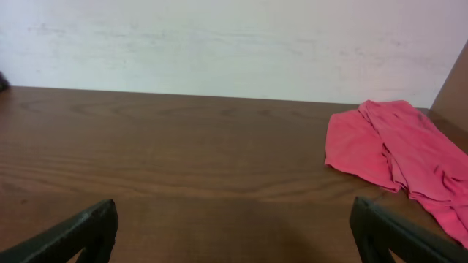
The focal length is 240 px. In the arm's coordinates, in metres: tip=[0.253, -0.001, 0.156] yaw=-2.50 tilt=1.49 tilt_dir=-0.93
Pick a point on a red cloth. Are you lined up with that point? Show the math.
Red cloth: pixel (389, 147)
Spot straight below the gripper: below the image
Gap right in the image ≈ 0.294 m
Gap up in the image ≈ 0.301 m
Image right, in the arm's axes = (cos(yaw), sin(yaw)) = (cos(-2.50), sin(-2.50)) = (-0.801, -0.598)
Image up, in the arm's axes = (-sin(yaw), cos(yaw)) = (0.598, -0.801)
Move = gap right × image right + gap up × image up = 0.294 × (-0.801, -0.598) + 0.301 × (0.598, -0.801) = (-0.055, -0.417) m
New position = tip + move = (0.253, -0.001) + (-0.055, -0.417) = (0.198, -0.418) m
Length of the move = √((-0.055)² + (-0.417)²) = 0.421 m
Lined up (within 0.02 m)? 0.421 ≥ 0.02, so no
